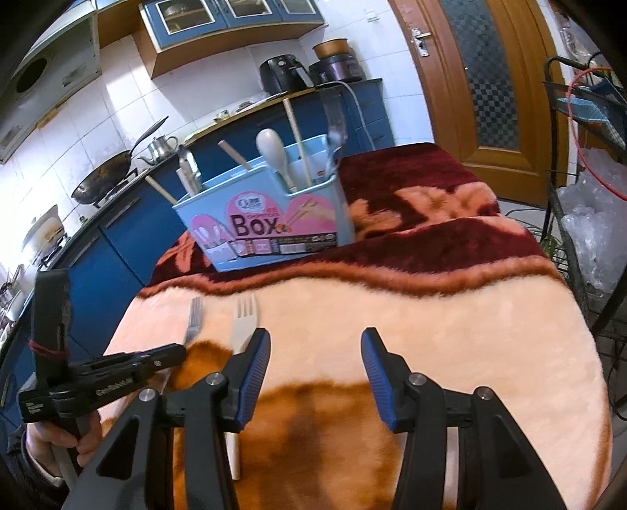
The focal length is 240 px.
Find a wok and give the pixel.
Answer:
[106, 177]

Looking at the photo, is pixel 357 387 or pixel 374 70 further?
pixel 374 70

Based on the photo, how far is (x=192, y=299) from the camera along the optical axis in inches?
10.76

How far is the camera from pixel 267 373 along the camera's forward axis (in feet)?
0.539

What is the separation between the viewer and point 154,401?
6.0cm

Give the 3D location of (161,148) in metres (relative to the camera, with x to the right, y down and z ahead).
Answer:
(-0.746, -0.606, 0.882)

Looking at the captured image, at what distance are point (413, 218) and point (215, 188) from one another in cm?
22.0

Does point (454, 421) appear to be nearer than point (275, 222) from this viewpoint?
Yes

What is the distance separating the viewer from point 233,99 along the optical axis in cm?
109.3

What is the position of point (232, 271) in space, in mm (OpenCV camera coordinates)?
(-103, -2, 292)

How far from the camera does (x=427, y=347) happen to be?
0.445 ft

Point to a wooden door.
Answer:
[478,79]

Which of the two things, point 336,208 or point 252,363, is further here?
point 336,208

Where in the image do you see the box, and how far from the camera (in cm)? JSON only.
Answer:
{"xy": [267, 220], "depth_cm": 23.6}

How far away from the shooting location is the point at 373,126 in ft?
3.997

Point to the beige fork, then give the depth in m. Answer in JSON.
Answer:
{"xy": [244, 322], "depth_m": 0.212}

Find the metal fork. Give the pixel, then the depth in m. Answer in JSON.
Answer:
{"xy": [193, 320], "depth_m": 0.244}

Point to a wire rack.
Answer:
(567, 245)

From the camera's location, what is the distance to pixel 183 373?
0.190 meters

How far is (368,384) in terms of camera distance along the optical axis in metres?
0.133

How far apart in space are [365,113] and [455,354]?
4.652ft

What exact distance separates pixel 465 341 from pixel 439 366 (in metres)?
0.024

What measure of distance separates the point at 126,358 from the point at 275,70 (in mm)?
1353
